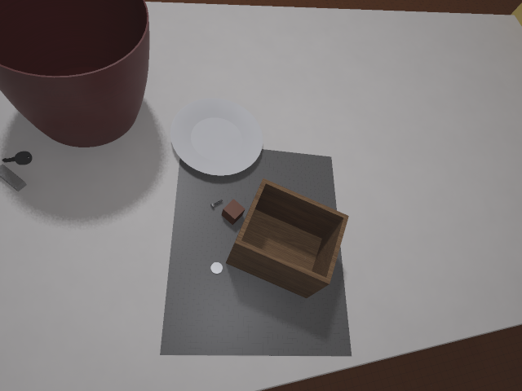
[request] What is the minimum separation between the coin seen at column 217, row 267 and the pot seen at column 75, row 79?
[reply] 11.6 inches
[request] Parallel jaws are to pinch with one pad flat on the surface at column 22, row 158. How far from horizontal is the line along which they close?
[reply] 90 degrees
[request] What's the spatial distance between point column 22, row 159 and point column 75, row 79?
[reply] 9.7 inches
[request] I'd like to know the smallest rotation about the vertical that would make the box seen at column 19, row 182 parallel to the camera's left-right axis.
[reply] 36 degrees
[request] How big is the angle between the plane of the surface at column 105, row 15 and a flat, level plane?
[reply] 84 degrees
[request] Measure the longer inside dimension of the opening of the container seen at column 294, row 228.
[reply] 5.6 inches
